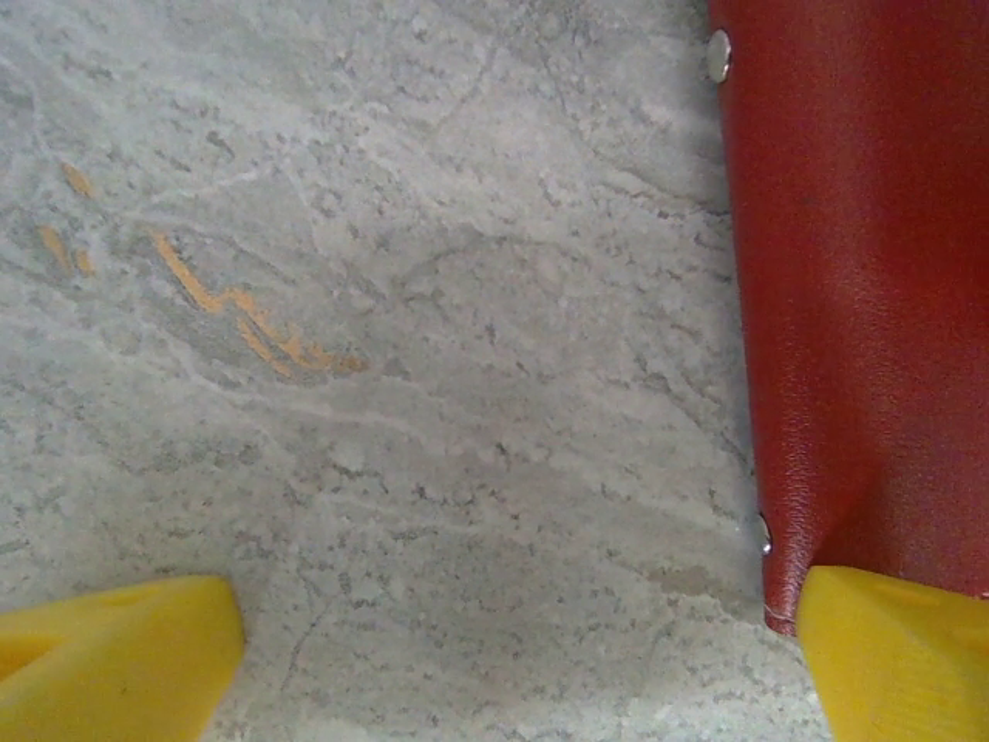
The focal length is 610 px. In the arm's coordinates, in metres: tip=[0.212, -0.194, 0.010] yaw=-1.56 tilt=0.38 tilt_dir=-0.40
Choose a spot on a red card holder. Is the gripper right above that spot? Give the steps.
Red card holder: at (856, 99)
Where the gripper would land: (506, 587)
Offset right in the picture ≈ 0.047 m
Offset up in the picture ≈ 0.072 m
Picture right, in the arm's axes = (cos(yaw), sin(yaw)) = (cos(-1.56), sin(-1.56)) = (0.011, -1.000)
Picture up, in the arm's axes = (-sin(yaw), cos(yaw)) = (1.000, 0.011)
Move = offset right × picture right + offset up × picture up = 0.047 × (0.011, -1.000) + 0.072 × (1.000, 0.011) = (0.073, -0.046) m
Goal = tip + move = (0.212, -0.194) + (0.073, -0.046) = (0.285, -0.240) m
Length of the move = √(0.073² + (-0.046)²) = 0.086 m
Lined up (within 0.02 m)? 0.086 ≥ 0.02, so no
